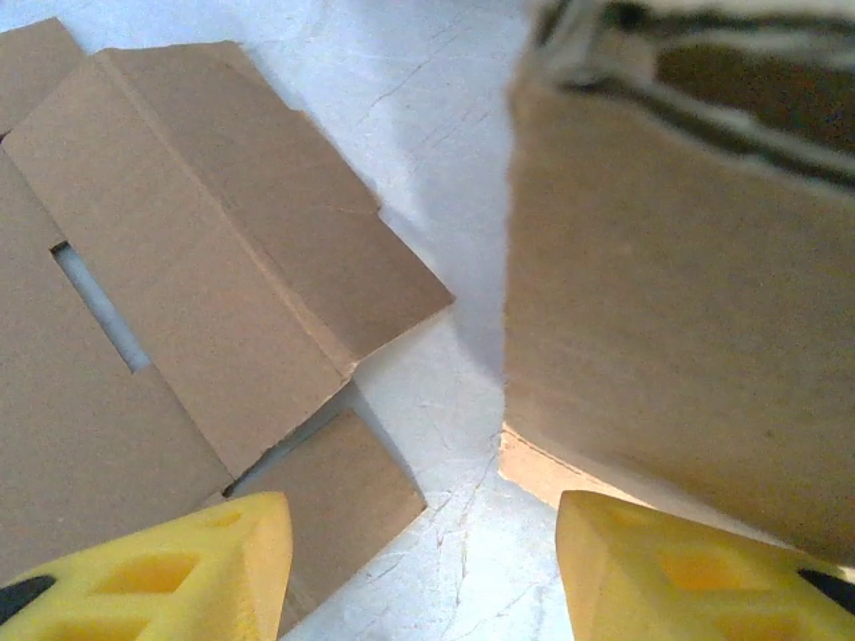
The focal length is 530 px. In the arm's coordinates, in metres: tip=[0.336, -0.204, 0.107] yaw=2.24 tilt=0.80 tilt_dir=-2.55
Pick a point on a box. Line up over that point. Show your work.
Box: pixel (250, 266)
Going straight down, the gripper lands at: (403, 514)
Offset right in the picture ≈ -0.052 m
Offset up in the picture ≈ 0.081 m
Picture right, in the arm's axes = (cos(yaw), sin(yaw)) = (cos(2.24), sin(2.24)) = (-0.620, 0.784)
Picture up, in the arm's axes = (-sin(yaw), cos(yaw)) = (-0.784, -0.620)
Move = offset right × picture right + offset up × picture up = -0.052 × (-0.620, 0.784) + 0.081 × (-0.784, -0.620) = (-0.031, -0.091) m
Target = tip + move = (0.336, -0.204) + (-0.031, -0.091) = (0.305, -0.295) m
Distance to move = √((-0.031)² + (-0.091)²) = 0.096 m
Lined up before the move (within 0.02 m)? 0.096 ≥ 0.02, so no
